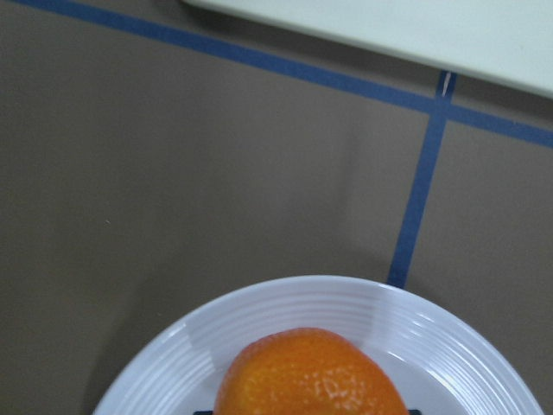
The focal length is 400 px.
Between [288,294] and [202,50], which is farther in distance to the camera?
[202,50]

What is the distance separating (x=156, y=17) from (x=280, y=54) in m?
0.08

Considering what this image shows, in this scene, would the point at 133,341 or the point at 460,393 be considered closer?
the point at 460,393

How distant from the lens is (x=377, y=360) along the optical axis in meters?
0.19

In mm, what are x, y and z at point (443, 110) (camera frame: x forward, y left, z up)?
(232, -96, 58)

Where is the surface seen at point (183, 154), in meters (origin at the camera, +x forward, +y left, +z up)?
(0.228, 0.053, 0.032)

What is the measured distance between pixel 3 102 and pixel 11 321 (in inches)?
4.88

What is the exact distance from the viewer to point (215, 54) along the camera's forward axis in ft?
0.77

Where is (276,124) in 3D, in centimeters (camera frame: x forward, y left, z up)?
(23.1, 0.0, 4.9)

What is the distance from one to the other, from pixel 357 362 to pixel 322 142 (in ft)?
0.41

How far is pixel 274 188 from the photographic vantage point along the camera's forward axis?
0.740ft

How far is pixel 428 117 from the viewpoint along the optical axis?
23.2 cm

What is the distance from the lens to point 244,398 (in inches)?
5.80

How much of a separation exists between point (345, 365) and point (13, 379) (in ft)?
0.59

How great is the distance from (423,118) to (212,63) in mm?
126

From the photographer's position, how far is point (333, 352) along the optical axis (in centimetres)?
15.4

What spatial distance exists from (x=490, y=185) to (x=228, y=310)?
161 millimetres

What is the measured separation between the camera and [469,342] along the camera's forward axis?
0.18 m

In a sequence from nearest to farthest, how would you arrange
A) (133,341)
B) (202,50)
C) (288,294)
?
(288,294), (133,341), (202,50)

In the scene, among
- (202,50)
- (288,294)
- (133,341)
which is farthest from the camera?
(202,50)

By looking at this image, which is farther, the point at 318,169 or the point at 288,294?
the point at 318,169

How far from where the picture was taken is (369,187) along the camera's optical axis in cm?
22.6

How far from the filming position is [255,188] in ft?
0.74
